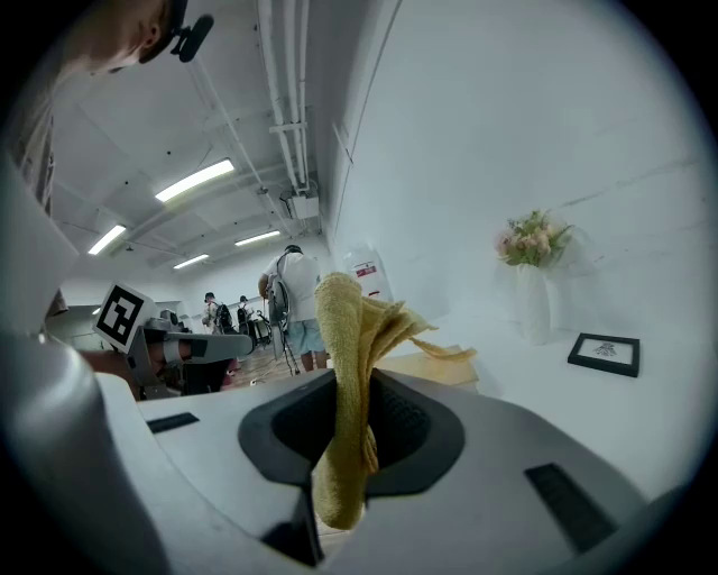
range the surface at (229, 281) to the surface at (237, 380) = 3.23 meters
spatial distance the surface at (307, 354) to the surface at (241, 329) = 3.54 meters
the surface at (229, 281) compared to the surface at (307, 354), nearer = the surface at (307, 354)
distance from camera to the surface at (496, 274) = 0.47 meters
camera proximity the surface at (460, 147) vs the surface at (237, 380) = the surface at (460, 147)
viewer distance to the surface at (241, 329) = 3.99 meters
